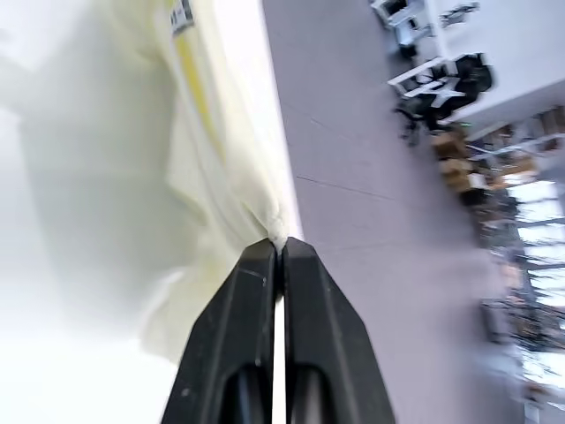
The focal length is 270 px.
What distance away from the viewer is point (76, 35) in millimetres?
242

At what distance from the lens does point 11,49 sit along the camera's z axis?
205mm

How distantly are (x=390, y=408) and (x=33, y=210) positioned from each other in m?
0.26

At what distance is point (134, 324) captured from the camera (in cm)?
23.0

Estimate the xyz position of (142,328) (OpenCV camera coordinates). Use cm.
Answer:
(-12.1, 8.8, 23.3)

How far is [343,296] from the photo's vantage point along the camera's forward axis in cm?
6.4

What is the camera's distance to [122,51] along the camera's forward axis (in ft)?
0.87

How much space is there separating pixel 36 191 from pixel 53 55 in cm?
12.3

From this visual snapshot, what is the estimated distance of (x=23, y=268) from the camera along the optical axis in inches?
7.57

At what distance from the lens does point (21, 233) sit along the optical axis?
195mm

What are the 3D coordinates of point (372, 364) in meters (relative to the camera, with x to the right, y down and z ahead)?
(0.019, 0.028, 0.055)

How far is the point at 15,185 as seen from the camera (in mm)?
196

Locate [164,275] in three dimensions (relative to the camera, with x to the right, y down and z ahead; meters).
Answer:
(-0.109, 0.045, 0.249)

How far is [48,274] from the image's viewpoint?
0.661 ft

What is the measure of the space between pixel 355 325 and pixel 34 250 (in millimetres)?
244
